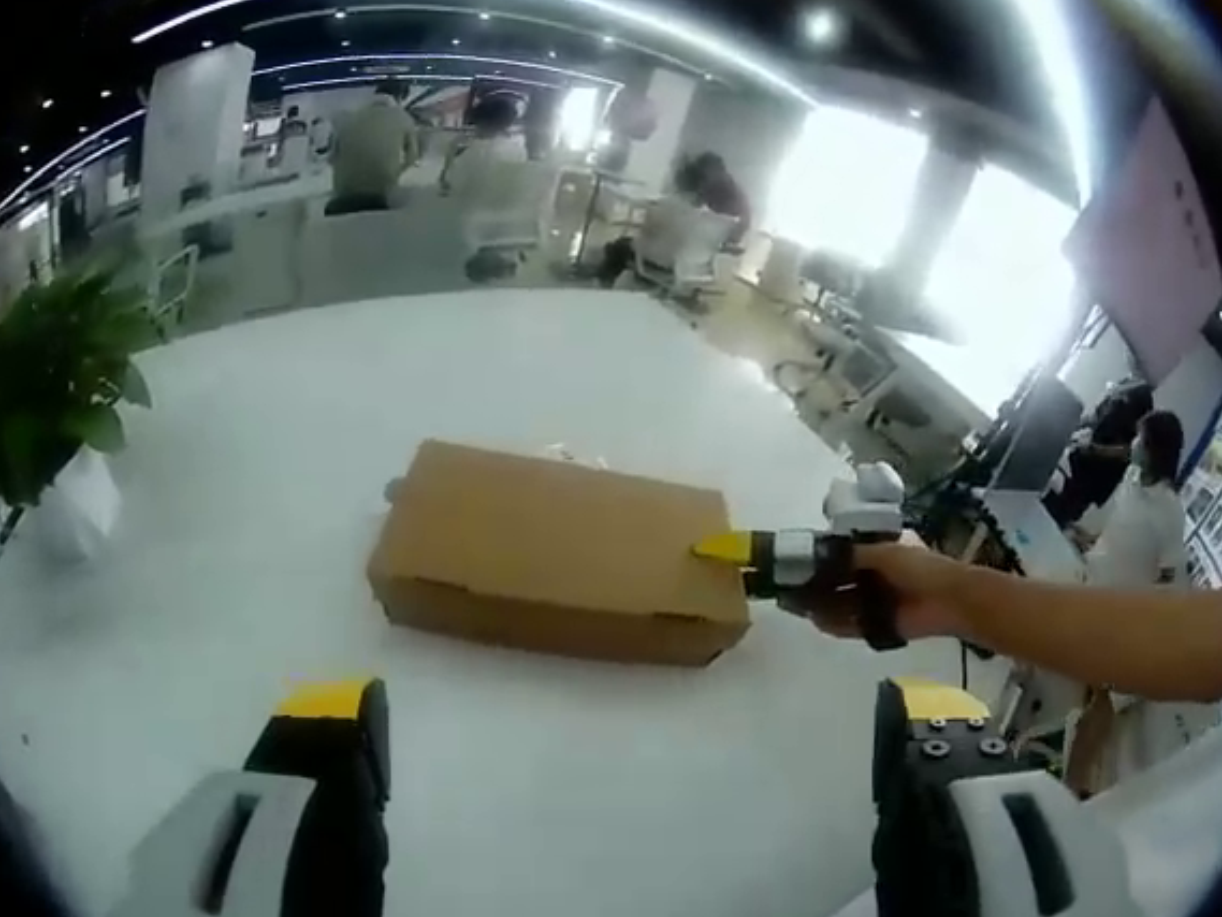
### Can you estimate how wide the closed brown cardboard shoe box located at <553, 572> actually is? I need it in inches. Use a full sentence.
Measured across, the closed brown cardboard shoe box located at <553, 572> comes to 6.7 in.

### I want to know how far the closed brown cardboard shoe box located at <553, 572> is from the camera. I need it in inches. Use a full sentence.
In this image, the depth of the closed brown cardboard shoe box located at <553, 572> is roughly 13.2 in.

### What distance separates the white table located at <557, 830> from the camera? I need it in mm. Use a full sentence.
Relative to the camera, the white table located at <557, 830> sits at a depth of 267 mm.

